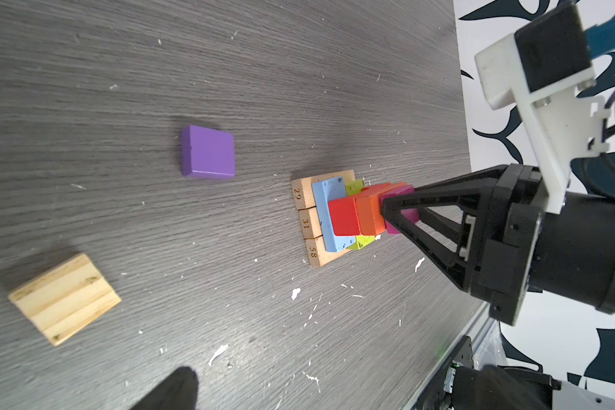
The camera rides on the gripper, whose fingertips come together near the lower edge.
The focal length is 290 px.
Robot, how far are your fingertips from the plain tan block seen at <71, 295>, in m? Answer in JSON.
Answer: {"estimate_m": 0.135}
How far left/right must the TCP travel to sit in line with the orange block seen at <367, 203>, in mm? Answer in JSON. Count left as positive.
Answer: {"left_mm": -29}
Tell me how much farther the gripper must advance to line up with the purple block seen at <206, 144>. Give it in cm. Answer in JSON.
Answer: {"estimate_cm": 12.9}
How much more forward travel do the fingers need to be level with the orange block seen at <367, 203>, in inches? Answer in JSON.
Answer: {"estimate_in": 5.6}
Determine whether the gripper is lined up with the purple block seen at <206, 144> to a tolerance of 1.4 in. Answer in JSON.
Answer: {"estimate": false}
